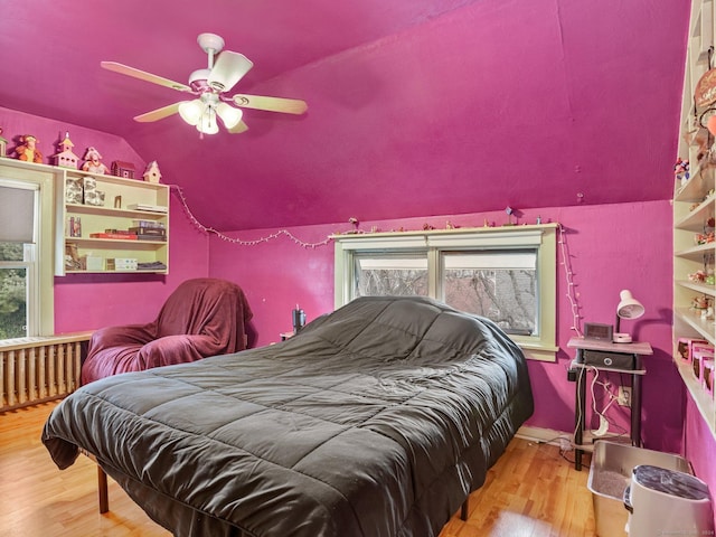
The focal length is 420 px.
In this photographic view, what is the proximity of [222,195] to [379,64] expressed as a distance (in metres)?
2.40

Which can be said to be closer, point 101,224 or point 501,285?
point 501,285

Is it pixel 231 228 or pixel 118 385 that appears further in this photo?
pixel 231 228

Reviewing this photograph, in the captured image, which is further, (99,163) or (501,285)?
(99,163)

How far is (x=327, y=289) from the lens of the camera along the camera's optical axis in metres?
4.04

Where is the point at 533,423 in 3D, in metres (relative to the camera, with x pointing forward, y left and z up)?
(2.97, -1.25, -1.10)

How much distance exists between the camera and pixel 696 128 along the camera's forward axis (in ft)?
5.77

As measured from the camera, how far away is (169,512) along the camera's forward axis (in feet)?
4.59

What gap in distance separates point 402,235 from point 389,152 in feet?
2.47

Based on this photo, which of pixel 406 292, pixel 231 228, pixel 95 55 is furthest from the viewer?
pixel 231 228

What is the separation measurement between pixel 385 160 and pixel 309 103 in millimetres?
675

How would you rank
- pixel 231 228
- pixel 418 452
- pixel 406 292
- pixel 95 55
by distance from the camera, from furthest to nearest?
pixel 231 228 > pixel 406 292 > pixel 95 55 > pixel 418 452

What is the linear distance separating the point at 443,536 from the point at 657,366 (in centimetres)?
175

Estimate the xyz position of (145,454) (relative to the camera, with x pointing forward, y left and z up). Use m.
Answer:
(1.46, 0.74, -0.65)

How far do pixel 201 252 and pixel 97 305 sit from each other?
1.24m

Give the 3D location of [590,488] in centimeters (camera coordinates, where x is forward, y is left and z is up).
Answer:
(191, -106, -101)

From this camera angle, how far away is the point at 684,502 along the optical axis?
1495 mm

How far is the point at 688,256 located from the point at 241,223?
3.86 metres

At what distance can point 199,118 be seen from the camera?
2197 millimetres

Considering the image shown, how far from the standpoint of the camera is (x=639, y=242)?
264cm

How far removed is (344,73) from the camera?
2.54m

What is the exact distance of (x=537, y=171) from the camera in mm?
2725

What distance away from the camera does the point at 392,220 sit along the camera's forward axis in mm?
3623
